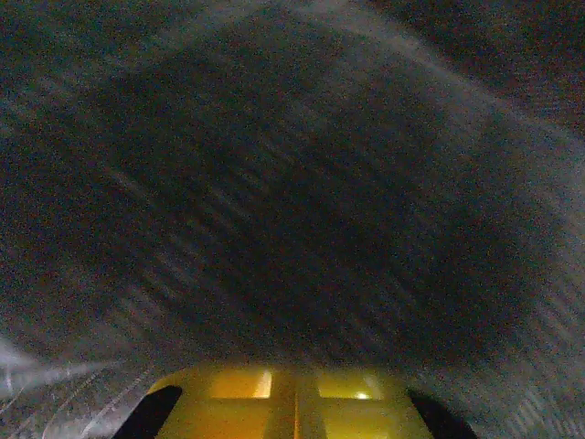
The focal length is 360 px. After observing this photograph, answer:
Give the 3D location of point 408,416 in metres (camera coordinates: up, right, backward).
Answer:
(-0.031, 0.018, -0.056)

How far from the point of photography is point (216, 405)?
59 millimetres

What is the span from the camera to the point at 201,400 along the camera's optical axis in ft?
0.197

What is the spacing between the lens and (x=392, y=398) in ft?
0.198

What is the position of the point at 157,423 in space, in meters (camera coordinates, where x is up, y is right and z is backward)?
(-0.031, -0.020, -0.054)

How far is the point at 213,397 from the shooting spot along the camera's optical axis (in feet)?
0.204

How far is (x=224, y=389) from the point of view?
0.219 feet

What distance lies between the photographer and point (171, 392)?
62 mm

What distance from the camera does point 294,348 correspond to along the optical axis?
7.2cm

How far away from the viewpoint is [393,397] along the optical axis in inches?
2.39

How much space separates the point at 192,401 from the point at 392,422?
1.29 inches

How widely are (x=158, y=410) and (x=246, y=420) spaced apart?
0.047 ft

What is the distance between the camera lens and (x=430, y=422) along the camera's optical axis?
5.4cm

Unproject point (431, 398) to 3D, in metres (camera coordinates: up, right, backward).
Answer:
(-0.031, 0.024, -0.061)
